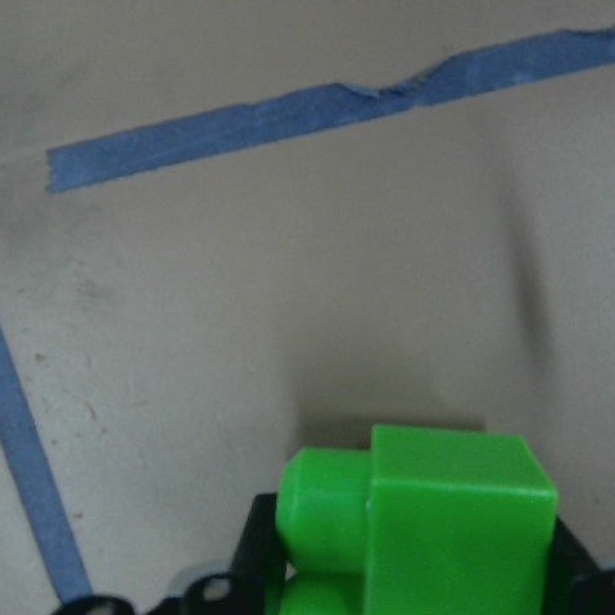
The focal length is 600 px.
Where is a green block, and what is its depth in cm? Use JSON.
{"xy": [438, 516], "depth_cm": 12.2}
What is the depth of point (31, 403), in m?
0.153
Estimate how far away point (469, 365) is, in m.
0.154
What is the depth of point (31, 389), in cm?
15.2
